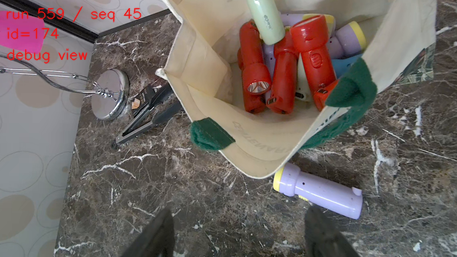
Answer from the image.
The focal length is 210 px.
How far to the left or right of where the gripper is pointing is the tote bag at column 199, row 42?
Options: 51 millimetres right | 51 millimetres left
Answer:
51 millimetres left
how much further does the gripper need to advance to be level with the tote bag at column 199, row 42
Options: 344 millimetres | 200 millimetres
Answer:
200 millimetres
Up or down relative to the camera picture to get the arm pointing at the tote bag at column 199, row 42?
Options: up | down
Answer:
up
